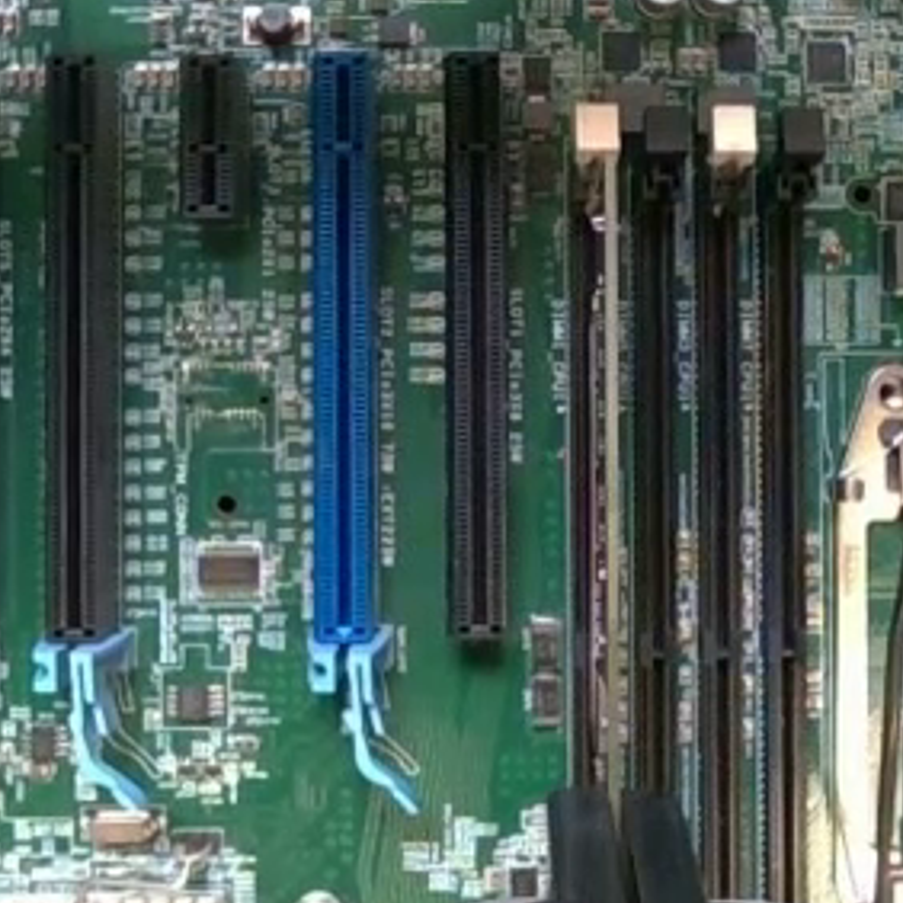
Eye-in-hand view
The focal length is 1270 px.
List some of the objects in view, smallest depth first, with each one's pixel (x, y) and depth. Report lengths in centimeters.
black expansion slot: [84, 126]; 19.5 cm
black expansion slot: [475, 126]; 19.8 cm

